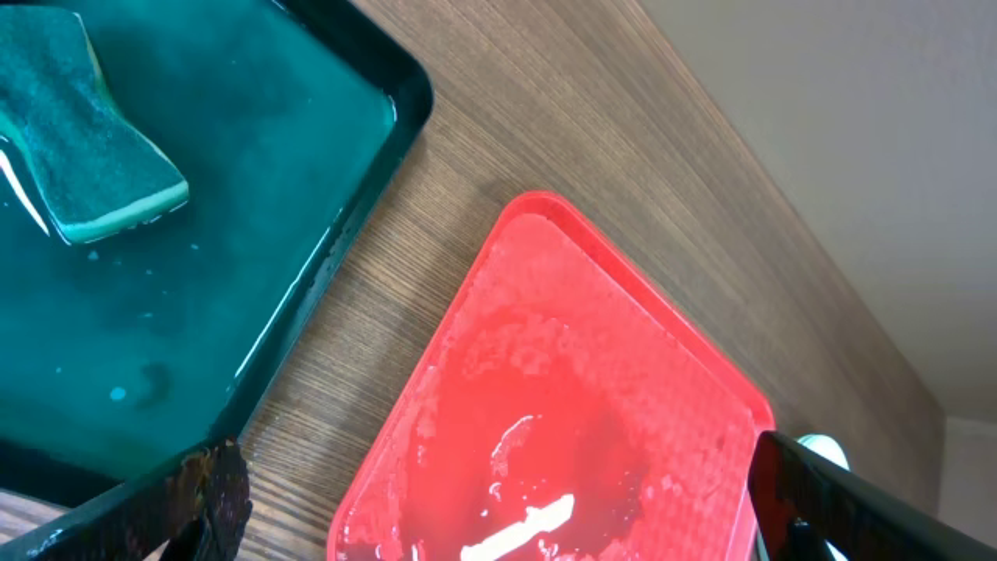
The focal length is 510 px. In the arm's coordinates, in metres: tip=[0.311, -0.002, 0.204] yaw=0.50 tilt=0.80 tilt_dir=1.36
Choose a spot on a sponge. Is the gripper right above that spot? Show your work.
Sponge: at (109, 179)
Spot straight below the gripper: (273, 382)
Offset right in the picture: about -0.078 m
Offset up in the picture: about 0.091 m
Picture right, in the arm's axes = (cos(yaw), sin(yaw)) = (cos(0.50), sin(0.50)) = (0.878, 0.479)
Picture up, in the arm's axes = (-sin(yaw), cos(yaw)) = (-0.479, 0.878)
Move = offset right * picture right + offset up * picture up = -0.078 * (0.878, 0.479) + 0.091 * (-0.479, 0.878) = (-0.112, 0.043) m
Goal = tip + move = (0.311, -0.002) + (-0.112, 0.043) = (0.199, 0.041) m
Length of the move = sqrt((-0.112)^2 + 0.043^2) = 0.120 m
Lined up (within 0.02 m)? 0.120 >= 0.02, so no
